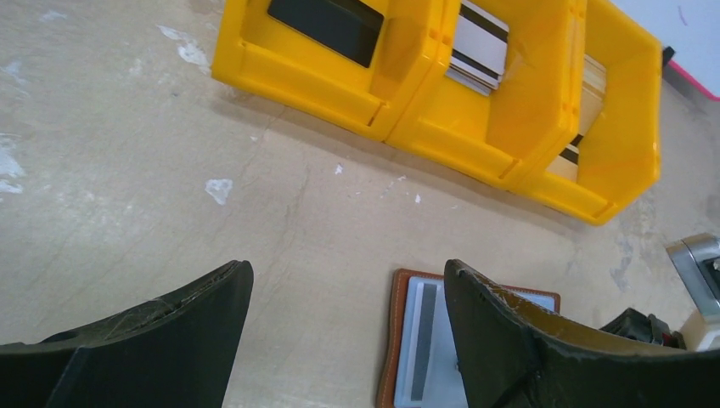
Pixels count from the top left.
[request] how far away is pixel (684, 62) from pixel (621, 69)
[A] 29.1 centimeters [B] 17.7 centimeters
[reply] B
[request] Pixel (621, 69) or pixel (117, 260): which one is farther away from the camera?
[A] pixel (621, 69) [B] pixel (117, 260)
[reply] A
[request] Camera distance of pixel (170, 73)?
[A] 23.1 centimeters [B] 32.4 centimeters
[reply] A
[request] From the camera, how far is pixel (387, 25)?
[A] 55.1 centimeters [B] 16.0 centimeters [C] 8.6 centimeters [D] 29.7 centimeters
[reply] D
[request] Determine whether pixel (684, 62) is positioned farther from the camera than pixel (558, 351).
[A] Yes [B] No
[reply] A
[request] How far away does pixel (658, 25) sit from the point where this was shot?
[A] 42.2 centimeters [B] 88.7 centimeters [C] 61.2 centimeters [D] 29.1 centimeters
[reply] A
[request] Distance between pixel (387, 25) and pixel (170, 73) please
[A] 16.9 centimeters [B] 30.5 centimeters
[reply] A
